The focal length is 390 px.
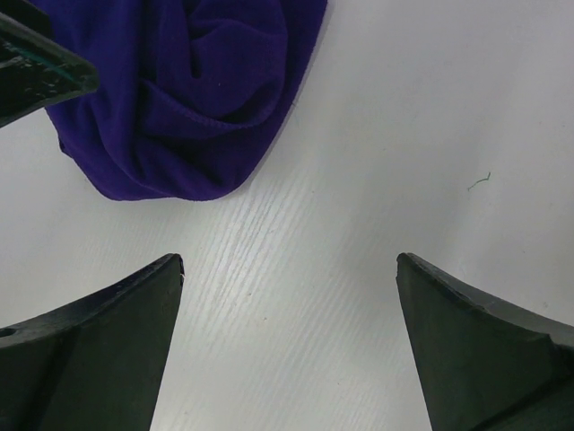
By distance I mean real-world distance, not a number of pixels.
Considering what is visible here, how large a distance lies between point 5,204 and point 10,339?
33.7 centimetres

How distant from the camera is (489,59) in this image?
0.783 feet

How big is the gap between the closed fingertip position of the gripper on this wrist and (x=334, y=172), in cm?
12.8

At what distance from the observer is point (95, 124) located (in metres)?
0.27

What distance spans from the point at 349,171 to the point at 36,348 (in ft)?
0.72

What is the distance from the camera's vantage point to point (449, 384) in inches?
3.92

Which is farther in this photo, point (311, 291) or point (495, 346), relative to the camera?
point (311, 291)

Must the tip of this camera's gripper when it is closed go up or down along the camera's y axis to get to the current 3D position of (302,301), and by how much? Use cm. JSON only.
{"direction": "down", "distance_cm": 4.2}

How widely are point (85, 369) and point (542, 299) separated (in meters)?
0.25

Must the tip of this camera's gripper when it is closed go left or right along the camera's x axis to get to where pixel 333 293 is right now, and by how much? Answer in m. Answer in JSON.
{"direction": "right", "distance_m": 0.031}

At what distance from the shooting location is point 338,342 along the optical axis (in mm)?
264

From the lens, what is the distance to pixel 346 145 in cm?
26.2

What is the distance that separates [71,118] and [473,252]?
0.29 metres

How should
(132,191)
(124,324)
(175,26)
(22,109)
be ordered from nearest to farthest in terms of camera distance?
(124,324) < (22,109) < (175,26) < (132,191)

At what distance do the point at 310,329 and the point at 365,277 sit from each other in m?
0.05

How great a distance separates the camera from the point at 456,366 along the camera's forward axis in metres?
0.10

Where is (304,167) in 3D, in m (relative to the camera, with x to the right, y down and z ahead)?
(0.012, -0.033, 0.270)

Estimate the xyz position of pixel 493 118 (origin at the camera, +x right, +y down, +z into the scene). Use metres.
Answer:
(0.129, -0.060, 0.238)

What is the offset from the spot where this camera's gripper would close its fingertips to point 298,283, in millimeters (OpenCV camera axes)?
(7, 30, 122)

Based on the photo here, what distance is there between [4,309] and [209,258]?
0.20m

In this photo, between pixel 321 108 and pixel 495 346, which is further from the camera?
pixel 321 108

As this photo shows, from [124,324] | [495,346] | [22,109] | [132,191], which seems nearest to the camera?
[495,346]

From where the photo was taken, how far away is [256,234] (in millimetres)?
279

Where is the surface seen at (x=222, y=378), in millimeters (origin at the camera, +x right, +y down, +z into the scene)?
(-47, 120, 286)

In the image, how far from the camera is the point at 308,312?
0.883ft

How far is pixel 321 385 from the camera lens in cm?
26.7

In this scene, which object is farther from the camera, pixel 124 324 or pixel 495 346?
pixel 124 324
